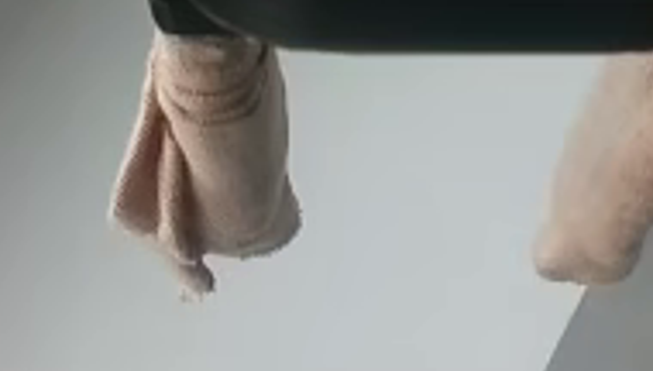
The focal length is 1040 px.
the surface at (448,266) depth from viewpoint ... 51 inches
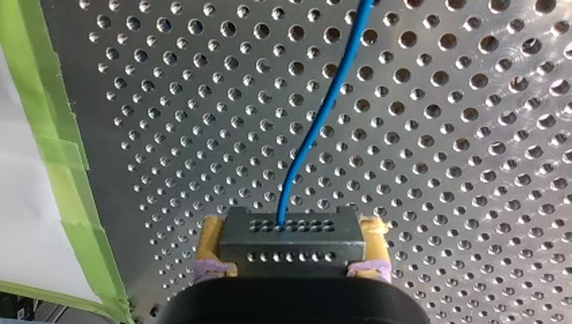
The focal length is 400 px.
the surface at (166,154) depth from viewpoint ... 12 inches
